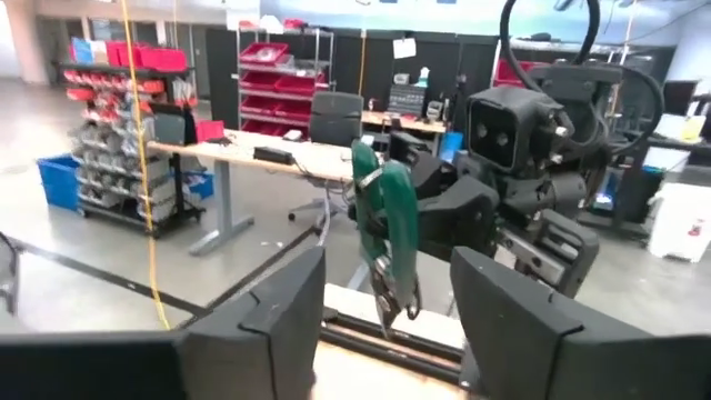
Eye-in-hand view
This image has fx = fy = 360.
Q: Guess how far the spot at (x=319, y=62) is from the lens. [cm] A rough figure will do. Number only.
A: 498
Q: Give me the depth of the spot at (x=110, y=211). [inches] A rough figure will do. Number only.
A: 113
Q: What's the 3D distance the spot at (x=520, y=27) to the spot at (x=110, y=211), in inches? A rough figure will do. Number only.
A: 184
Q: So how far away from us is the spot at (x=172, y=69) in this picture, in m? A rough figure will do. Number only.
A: 2.51
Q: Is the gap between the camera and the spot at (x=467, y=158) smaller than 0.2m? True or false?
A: false
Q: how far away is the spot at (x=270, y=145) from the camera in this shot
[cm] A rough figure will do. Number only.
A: 244
